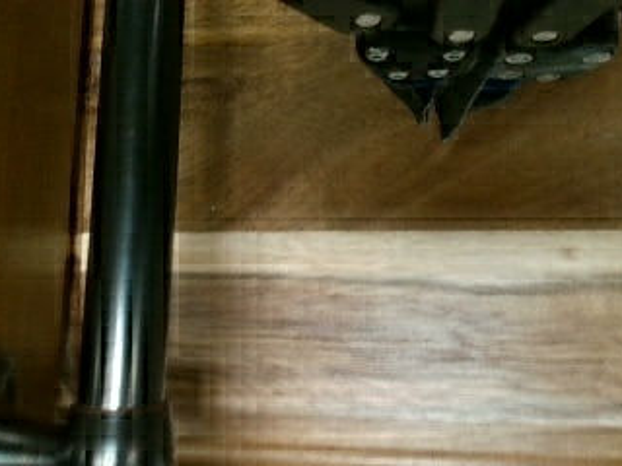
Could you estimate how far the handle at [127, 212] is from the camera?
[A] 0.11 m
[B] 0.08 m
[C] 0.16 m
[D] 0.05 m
C
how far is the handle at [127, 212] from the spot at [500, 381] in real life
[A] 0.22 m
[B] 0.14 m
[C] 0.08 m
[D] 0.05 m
B
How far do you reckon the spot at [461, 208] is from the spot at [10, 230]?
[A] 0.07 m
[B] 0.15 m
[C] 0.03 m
B
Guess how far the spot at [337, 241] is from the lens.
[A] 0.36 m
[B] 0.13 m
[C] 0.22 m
C
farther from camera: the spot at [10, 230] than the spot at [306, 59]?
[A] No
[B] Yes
A
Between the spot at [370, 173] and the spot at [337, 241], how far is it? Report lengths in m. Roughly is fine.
0.03 m
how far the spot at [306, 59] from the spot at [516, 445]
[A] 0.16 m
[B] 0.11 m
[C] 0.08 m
A
